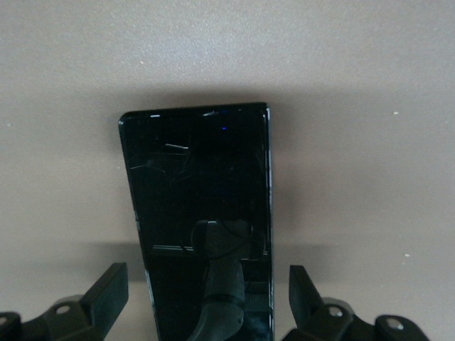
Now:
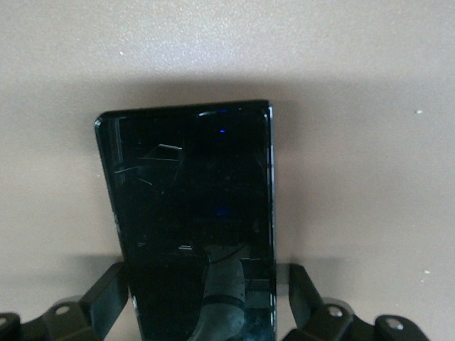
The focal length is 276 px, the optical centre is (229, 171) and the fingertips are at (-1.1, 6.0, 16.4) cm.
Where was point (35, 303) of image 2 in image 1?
[50, 290]
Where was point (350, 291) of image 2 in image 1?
[339, 274]
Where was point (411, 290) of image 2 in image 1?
[393, 272]
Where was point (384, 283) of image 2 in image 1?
[369, 267]
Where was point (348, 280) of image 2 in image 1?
[337, 264]
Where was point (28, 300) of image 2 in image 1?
[45, 287]
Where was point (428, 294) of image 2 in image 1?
[408, 275]
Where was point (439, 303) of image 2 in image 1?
[419, 283]
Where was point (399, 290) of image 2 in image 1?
[383, 272]
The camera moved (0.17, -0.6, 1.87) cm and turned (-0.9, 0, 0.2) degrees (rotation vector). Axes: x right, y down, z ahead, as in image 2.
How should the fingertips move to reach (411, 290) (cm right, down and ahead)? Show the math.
Match in image 1: (393, 272)
Lens distortion: small
Corrected for the turn = (393, 272) rotated by (0.9, 0, -0.2) degrees = (392, 267)
Shift in y = 267 − 290 = -23 px
Pixels from centre = 267 − 171 = 96 px
Depth = (focal length × move down − pixels from centre × move ahead) ÷ shift = (276 × (-0.6) − 96 × 1.87) ÷ (-23) = (-165.6 − 179.52) ÷ (-23) = -345.12 ÷ (-23) = 15.0 cm
Right of the camera ≈ 10.0 cm
Down from the camera ≈ 6.6 cm
Offset = (right, down, depth) − fingertips = (10.0, 6.6, 15.0) − (-1.1, 6.0, 16.4) = (11.1, 0.6, -1.4) cm
Would closing now pinch that exact spot? no
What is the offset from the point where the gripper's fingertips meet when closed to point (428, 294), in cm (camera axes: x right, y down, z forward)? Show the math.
Match in image 1: (408, 275)
Lens distortion: small
Corrected for the turn = (408, 275) rotated by (0.9, 0, -0.2) degrees = (407, 269)
Shift in y = 269 − 294 = -25 px
Pixels from centre = 269 − 171 = 98 px
Depth = (focal length × move down − pixels from centre × move ahead) ÷ shift = (276 × (-0.6) − 98 × 1.87) ÷ (-25) = (-165.6 − 183.26) ÷ (-25) = -348.86 ÷ (-25) = 14.0 cm
Right of the camera = (x − centre x) × depth ÷ focal length = (428 − 229) × 14.0 ÷ 276 = 10.1 cm
Down from the camera = (y − centre y) × depth ÷ focal length = (294 − 171) × 14.0 ÷ 276 = 6.2 cm
Offset = (right, down, depth) − fingertips = (10.1, 6.2, 14.0) − (-1.1, 6.0, 16.4) = (11.2, 0.2, -2.4) cm
Would closing now pinch that exact spot? no
